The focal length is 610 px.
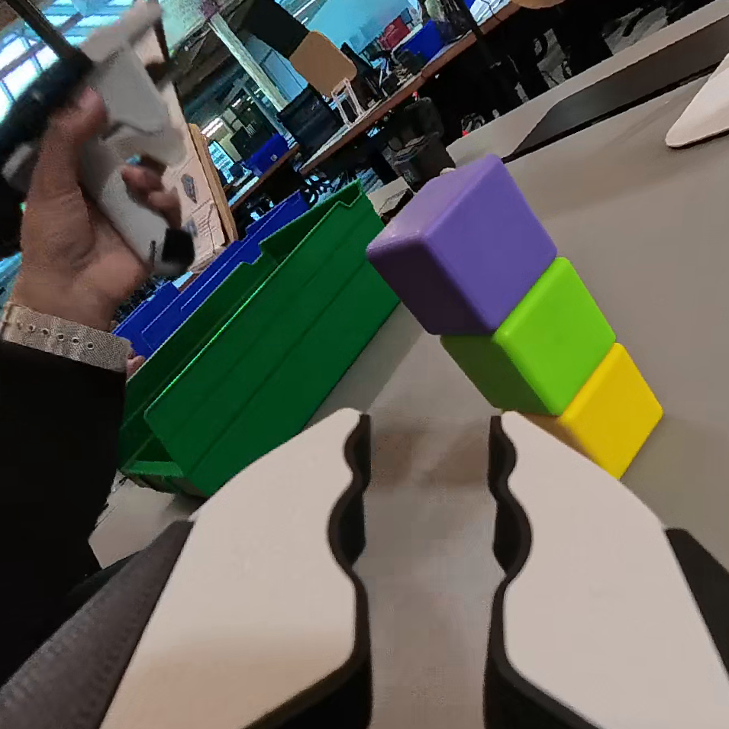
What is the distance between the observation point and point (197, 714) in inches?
2.54

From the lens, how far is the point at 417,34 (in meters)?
2.556

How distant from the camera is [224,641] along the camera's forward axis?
7.3 cm

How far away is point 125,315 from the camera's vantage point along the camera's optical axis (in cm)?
149.6

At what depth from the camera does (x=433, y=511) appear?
0.993ft

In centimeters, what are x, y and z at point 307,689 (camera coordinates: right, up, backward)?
(-0.6, -3.7, -6.6)

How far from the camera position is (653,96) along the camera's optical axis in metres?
0.547

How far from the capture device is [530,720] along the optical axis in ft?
0.210

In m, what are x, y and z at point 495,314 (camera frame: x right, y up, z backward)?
(0.045, 0.014, -0.205)

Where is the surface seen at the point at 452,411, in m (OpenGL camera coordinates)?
(0.056, -0.032, -0.367)

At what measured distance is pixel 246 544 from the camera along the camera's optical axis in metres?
0.090

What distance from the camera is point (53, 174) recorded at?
1.374 ft
